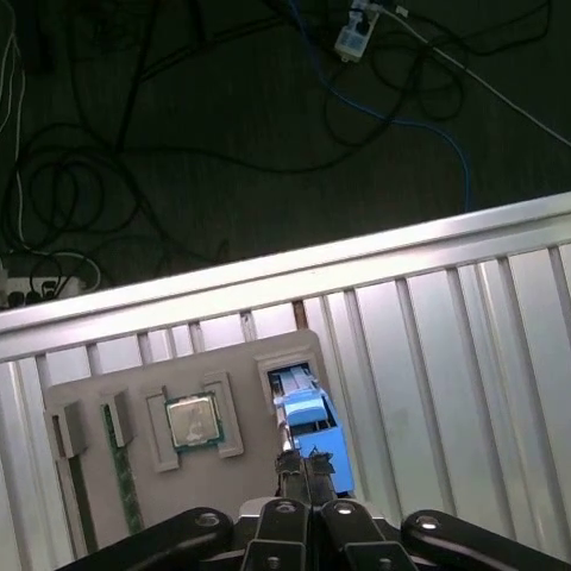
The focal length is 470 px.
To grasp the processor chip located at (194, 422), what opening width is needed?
1.3 in

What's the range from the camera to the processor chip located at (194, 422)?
12.9 in

